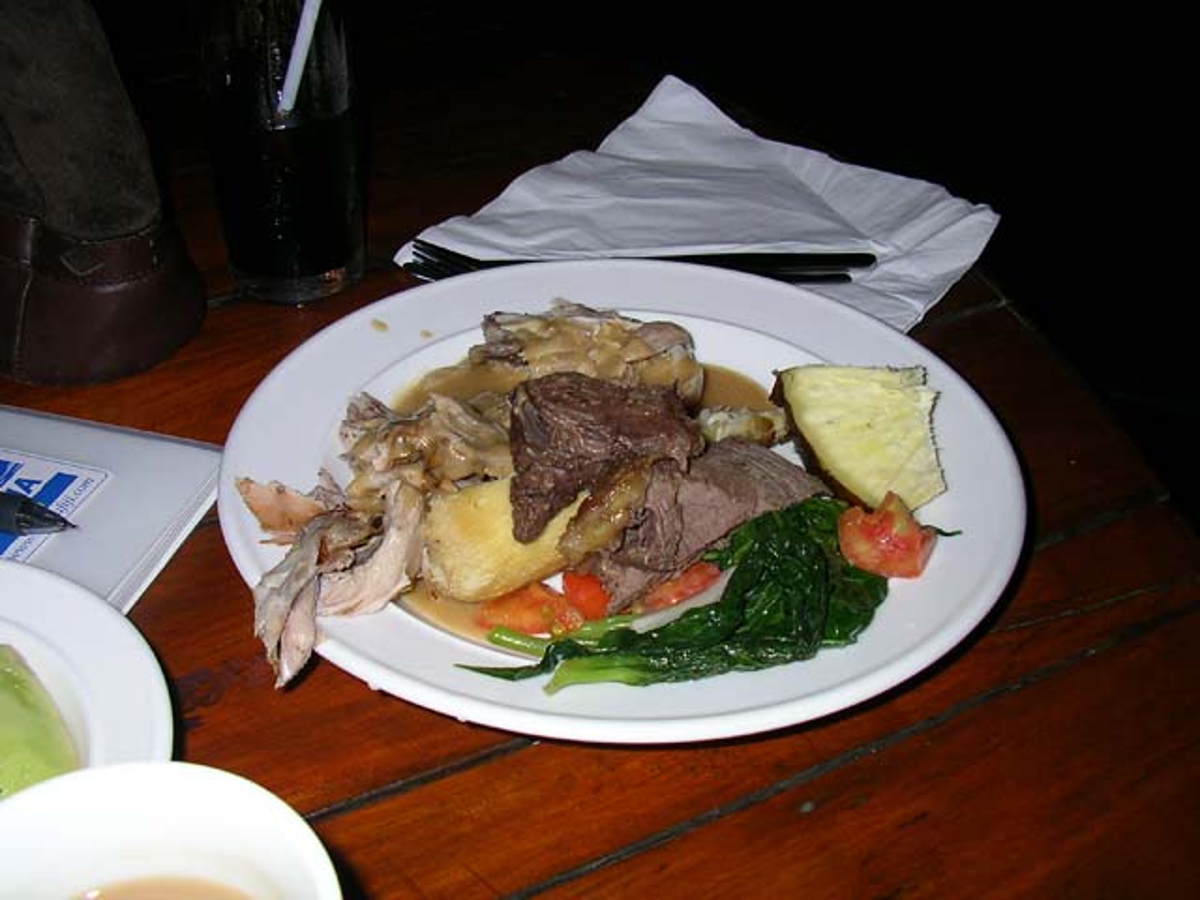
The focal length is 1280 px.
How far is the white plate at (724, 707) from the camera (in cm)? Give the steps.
Edge pixels: (218, 503), (1025, 503)
Physical size ~ 28.8 cm
Size in pixels = 1025 - 218 = 807 px
Distance from the camera = focal length * physical size / size in pixels = 1280 * 28.8 / 807 = 45.7 cm
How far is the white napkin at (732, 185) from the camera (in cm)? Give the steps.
Edge pixels: (428, 226), (949, 291)
Physical size ~ 26.6 cm
Size in pixels = sqrt((949 - 428)**2 + (291 - 226)**2) = 525 px
Distance from the camera = focal length * physical size / size in pixels = 1280 * 26.6 / 525 = 64.9 cm
